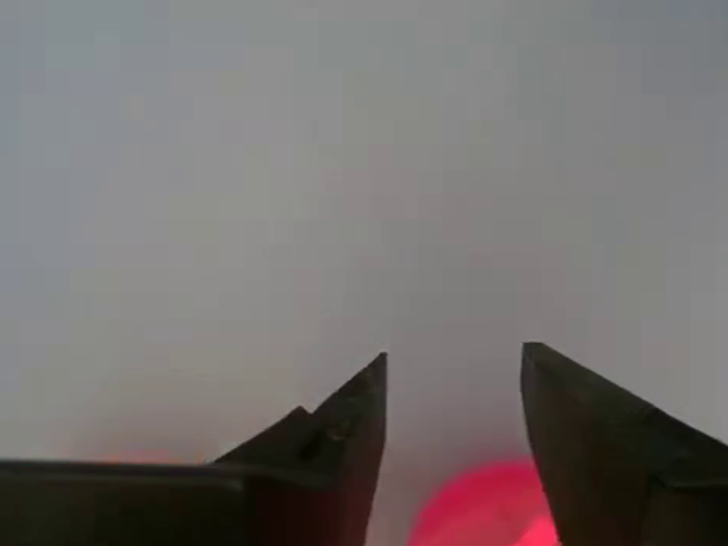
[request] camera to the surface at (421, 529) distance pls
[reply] 21.5 cm.
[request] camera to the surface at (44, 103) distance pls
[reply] 20.2 cm.
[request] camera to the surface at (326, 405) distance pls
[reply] 7.6 cm.
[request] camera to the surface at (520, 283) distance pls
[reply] 20.3 cm.
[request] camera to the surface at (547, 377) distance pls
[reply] 8.5 cm.
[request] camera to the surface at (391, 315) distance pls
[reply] 20.7 cm.
